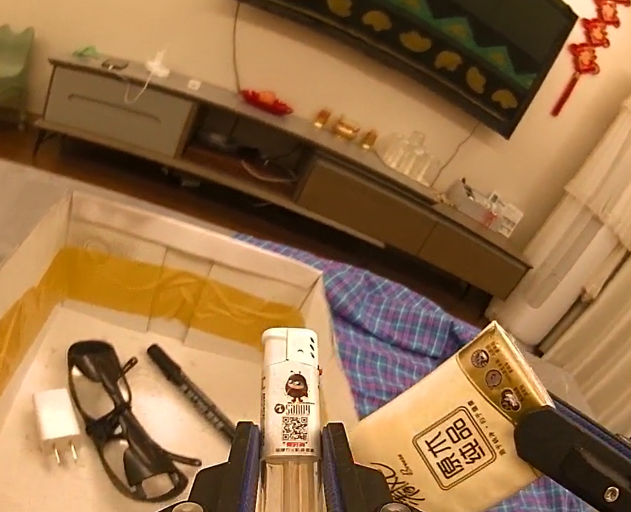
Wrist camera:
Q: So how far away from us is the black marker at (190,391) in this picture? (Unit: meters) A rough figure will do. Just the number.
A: 0.31
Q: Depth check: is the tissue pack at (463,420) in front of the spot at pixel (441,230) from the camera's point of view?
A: yes
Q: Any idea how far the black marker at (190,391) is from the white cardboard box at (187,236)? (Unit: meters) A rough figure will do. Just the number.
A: 0.13
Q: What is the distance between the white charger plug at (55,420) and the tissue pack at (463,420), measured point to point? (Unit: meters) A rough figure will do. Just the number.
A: 0.25
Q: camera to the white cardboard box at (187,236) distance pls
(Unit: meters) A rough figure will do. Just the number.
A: 0.31
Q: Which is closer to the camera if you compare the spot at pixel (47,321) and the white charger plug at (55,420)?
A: white charger plug at (55,420)
